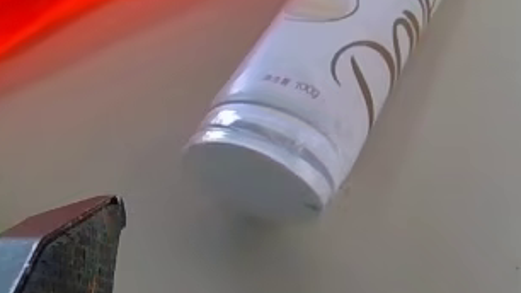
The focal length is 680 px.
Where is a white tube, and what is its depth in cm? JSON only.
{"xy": [276, 145], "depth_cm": 16.7}
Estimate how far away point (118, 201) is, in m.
0.100
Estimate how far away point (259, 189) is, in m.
0.174
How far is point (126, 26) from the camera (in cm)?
24.8
